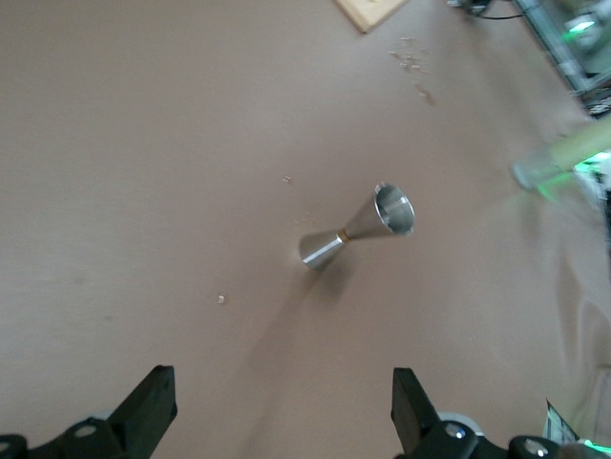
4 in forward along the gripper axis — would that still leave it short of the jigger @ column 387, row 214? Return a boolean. True
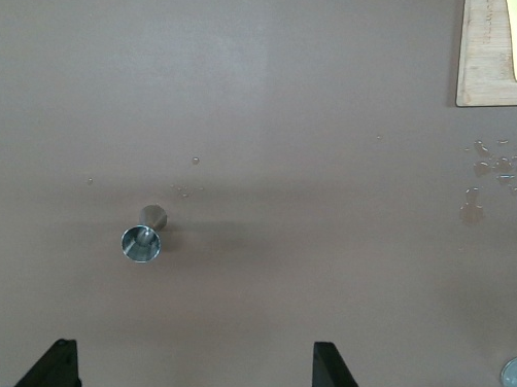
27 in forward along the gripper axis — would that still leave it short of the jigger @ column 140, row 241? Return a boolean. False
